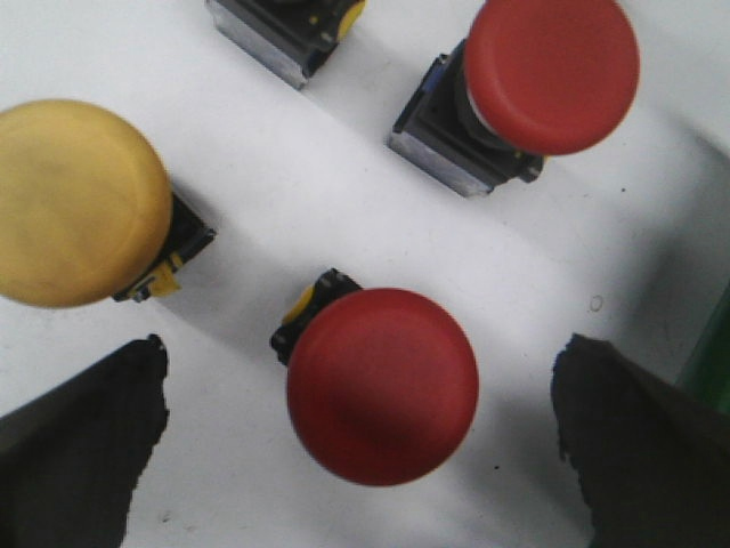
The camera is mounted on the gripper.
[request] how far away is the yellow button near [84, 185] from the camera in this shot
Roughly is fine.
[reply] 10 cm
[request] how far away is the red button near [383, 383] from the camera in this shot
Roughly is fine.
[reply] 11 cm
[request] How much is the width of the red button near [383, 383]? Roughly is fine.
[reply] 4 cm
